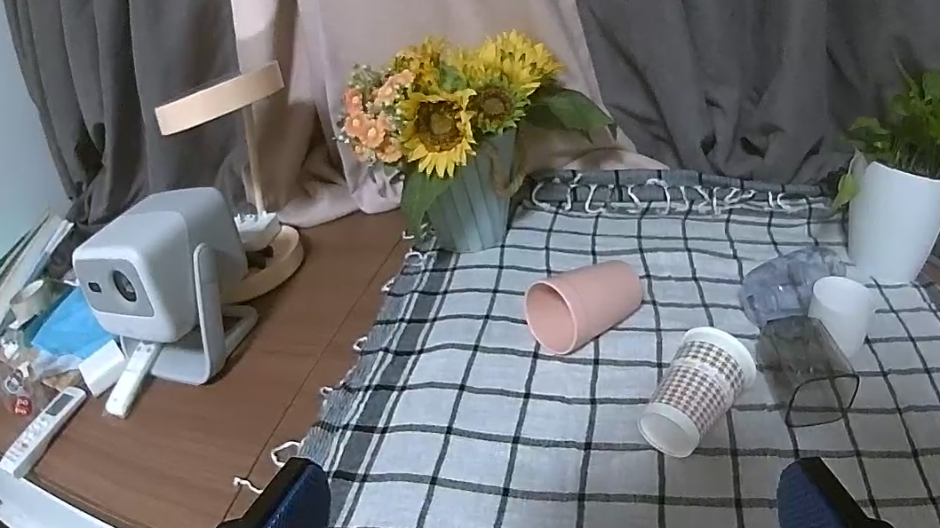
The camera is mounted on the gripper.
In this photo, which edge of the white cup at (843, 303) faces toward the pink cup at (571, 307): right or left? Left
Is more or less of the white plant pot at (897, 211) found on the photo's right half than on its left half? More
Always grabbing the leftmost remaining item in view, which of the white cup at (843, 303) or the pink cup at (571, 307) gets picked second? The white cup
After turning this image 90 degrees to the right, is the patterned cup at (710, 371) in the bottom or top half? Bottom
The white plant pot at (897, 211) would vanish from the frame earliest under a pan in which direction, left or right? Left
